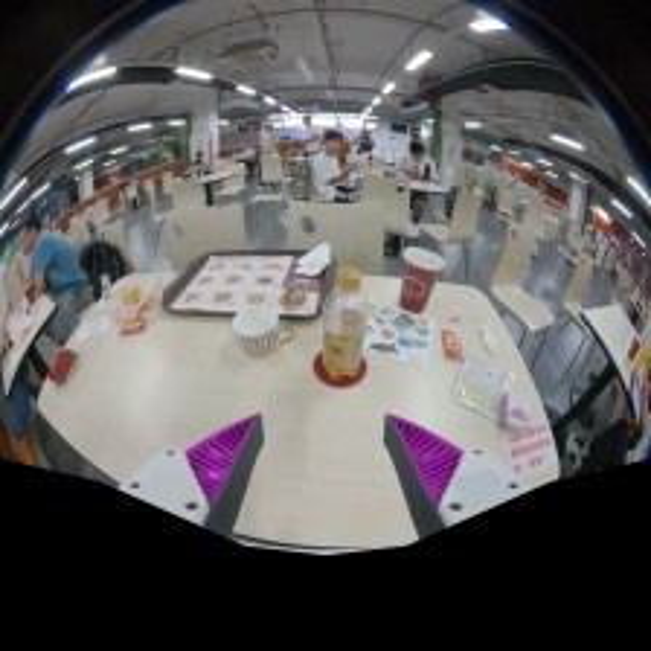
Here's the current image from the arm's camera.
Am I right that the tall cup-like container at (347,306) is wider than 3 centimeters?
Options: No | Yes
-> Yes
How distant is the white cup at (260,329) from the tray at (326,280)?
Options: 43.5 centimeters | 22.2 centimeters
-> 22.2 centimeters
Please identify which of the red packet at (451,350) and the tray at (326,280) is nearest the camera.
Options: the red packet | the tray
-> the red packet
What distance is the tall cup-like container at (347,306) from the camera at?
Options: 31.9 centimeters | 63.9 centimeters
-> 31.9 centimeters
